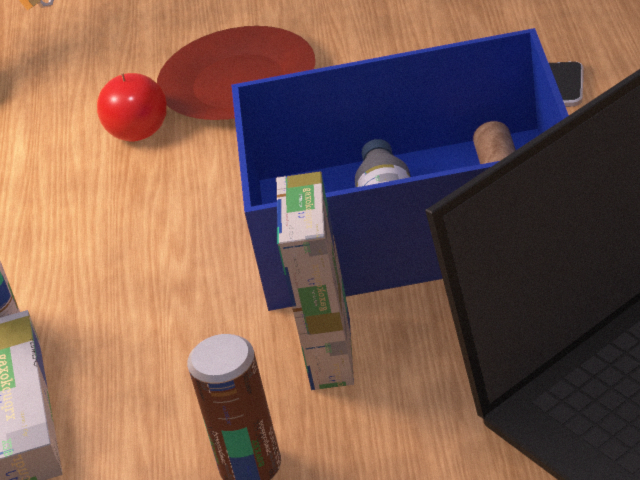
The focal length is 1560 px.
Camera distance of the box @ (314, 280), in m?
1.27

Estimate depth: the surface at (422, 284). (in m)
1.44

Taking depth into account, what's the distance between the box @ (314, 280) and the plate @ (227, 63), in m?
0.55

